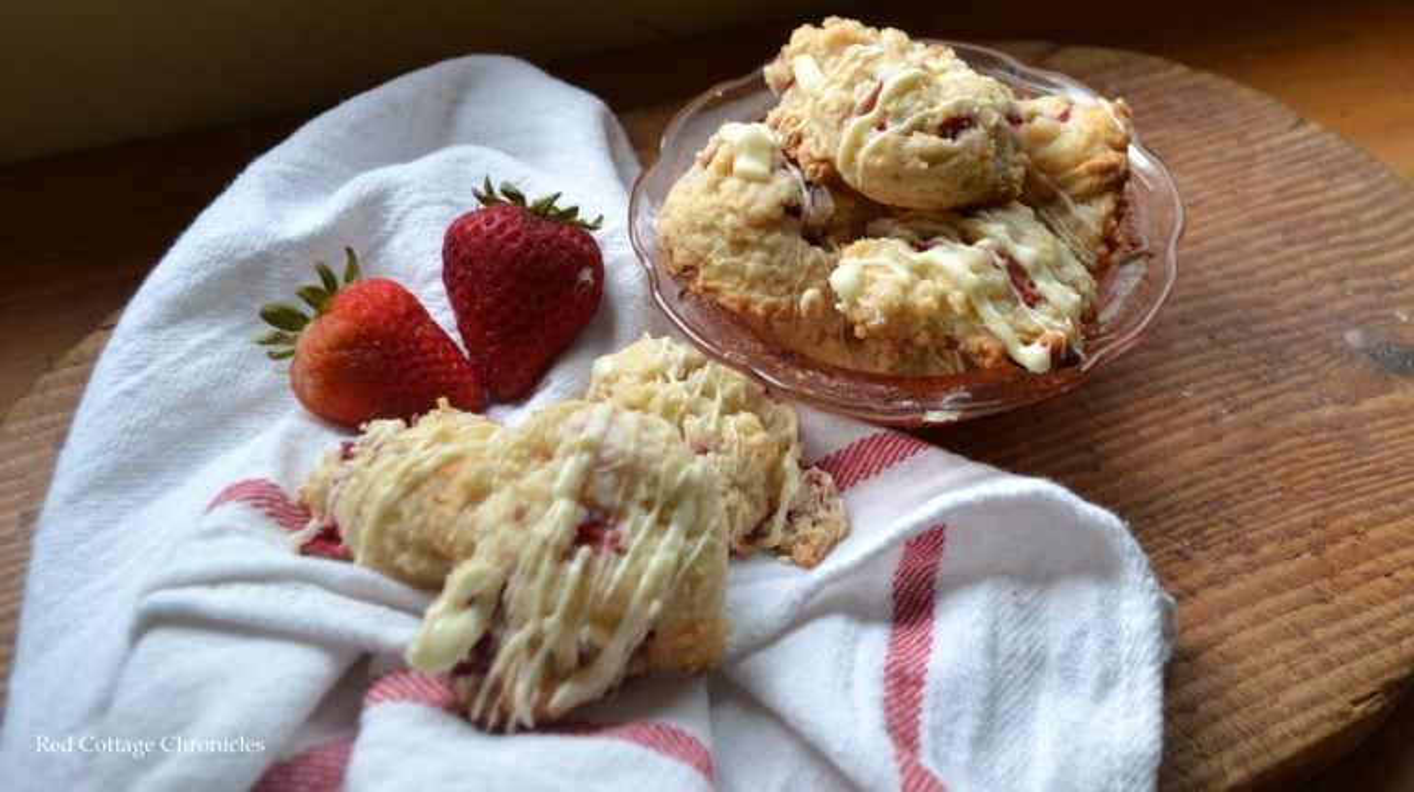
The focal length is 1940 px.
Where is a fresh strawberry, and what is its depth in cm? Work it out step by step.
Pixel: (367, 350)
Edges: (260, 312), (485, 395)
Size in pixels = √((485 − 260)² + (395 − 312)²) = 240 px
Physical size ≈ 5.2 cm
Depth = focal length × physical size ÷ size in pixels = 1940 × 5.2 ÷ 240 = 42.0 cm
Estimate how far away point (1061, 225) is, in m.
0.435
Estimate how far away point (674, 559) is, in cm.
36.2
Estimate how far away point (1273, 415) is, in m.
0.458
